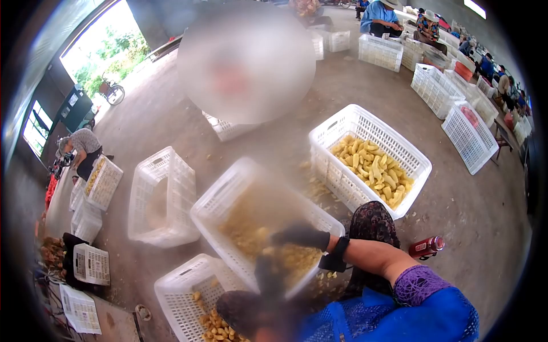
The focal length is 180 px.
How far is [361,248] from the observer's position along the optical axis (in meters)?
0.337

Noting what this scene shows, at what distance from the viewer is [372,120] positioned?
725 millimetres

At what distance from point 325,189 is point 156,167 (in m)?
1.059

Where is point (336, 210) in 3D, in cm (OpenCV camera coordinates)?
(33.8, 18.5, 84.8)

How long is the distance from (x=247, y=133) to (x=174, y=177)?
558mm

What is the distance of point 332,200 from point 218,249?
1.935 ft

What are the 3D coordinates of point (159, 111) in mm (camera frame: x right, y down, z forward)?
(-1381, -777, 1744)

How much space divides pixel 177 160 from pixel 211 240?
0.523 m

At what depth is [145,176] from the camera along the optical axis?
96.1 centimetres

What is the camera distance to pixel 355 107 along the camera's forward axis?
2.491 feet

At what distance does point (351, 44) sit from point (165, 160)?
229.7cm

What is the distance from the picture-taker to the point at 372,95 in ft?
3.521

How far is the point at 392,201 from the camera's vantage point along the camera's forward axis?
2.098ft

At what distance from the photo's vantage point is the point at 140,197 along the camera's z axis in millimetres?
894

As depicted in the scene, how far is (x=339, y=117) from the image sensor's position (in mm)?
797

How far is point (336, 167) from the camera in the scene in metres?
0.698

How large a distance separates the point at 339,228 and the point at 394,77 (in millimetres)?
1631

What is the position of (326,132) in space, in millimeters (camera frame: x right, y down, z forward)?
(261, -196, 785)
